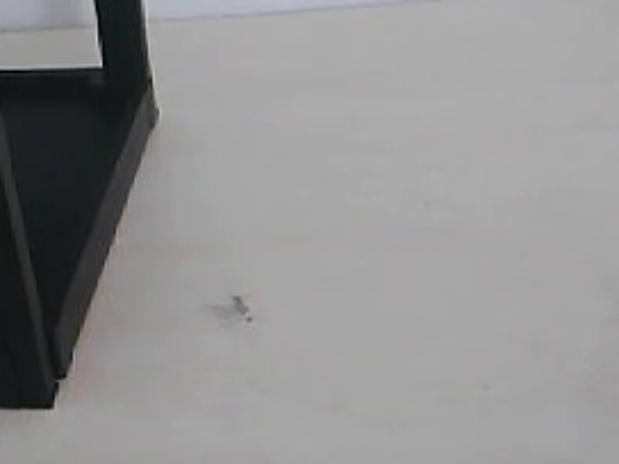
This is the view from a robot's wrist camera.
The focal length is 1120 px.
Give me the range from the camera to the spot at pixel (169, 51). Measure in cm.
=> It's roughly 65.3 centimetres from the lens.
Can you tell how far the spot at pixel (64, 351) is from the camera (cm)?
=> Approximately 39.7 centimetres.
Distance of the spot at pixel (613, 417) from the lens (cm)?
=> It's roughly 38.6 centimetres from the lens.
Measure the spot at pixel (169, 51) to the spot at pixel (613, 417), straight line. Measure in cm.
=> Around 36.2 centimetres, point to point.
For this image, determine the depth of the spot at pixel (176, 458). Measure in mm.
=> Roughly 371 millimetres from the viewpoint.
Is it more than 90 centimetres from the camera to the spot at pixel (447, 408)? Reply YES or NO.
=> NO
